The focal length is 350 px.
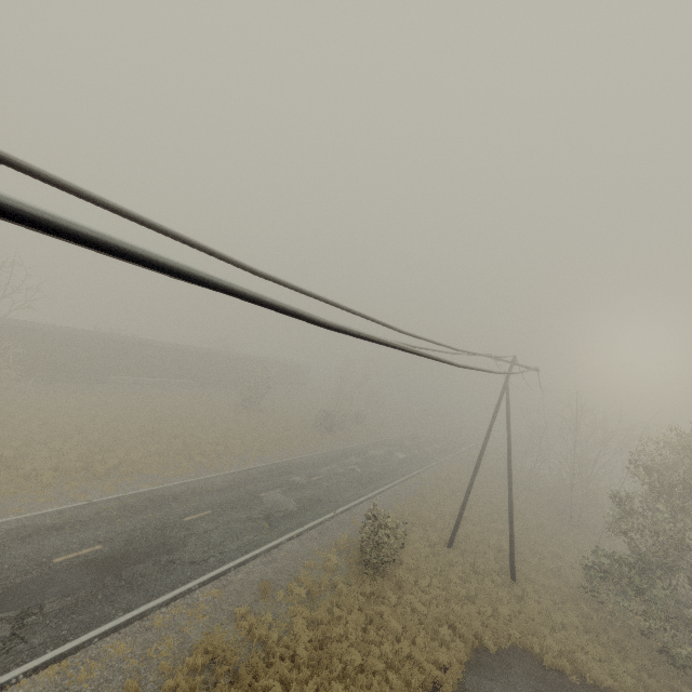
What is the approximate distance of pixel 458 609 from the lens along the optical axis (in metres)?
15.2

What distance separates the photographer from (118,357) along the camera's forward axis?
113ft

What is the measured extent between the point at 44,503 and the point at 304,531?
12132mm

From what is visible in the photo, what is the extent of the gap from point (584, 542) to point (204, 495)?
28536 millimetres

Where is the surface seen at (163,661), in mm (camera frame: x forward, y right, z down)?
(10188, -5364, 9280)

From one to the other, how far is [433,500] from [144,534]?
20.7 m

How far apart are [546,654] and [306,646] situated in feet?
33.2

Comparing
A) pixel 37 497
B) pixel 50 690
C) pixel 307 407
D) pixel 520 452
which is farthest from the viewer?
pixel 520 452

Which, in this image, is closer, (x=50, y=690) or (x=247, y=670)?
(x=50, y=690)

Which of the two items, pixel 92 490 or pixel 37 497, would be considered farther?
pixel 92 490

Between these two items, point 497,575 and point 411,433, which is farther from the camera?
point 411,433

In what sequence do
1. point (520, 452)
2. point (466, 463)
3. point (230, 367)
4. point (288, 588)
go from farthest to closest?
1. point (520, 452)
2. point (230, 367)
3. point (466, 463)
4. point (288, 588)

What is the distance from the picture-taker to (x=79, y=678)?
9141mm

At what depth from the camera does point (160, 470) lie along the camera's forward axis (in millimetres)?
21391

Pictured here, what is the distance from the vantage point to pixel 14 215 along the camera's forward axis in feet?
3.76

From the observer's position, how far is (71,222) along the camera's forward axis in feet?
4.20

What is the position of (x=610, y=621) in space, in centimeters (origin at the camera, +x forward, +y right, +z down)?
(1772, 1354, 1409)

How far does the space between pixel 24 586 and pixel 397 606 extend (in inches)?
543
